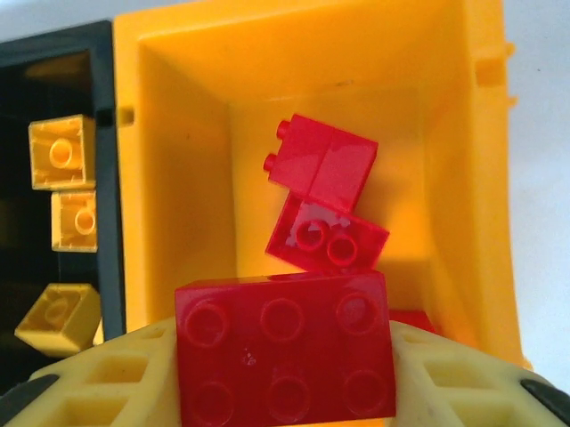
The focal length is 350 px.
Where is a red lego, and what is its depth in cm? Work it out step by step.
Location: (286, 349)
Endpoints: (178, 357), (390, 342)
Size in pixels = sqrt((390 - 178)^2 + (357 - 342)^2) = 213 px
Physical size ≈ 4.5 cm
Distance from the camera = focal length * physical size / size in pixels = 350 * 4.5 / 213 = 7.4 cm
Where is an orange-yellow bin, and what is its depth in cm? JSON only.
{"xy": [403, 73], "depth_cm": 15.4}
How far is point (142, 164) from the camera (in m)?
0.12
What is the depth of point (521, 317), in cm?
16.0
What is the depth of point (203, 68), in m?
0.14
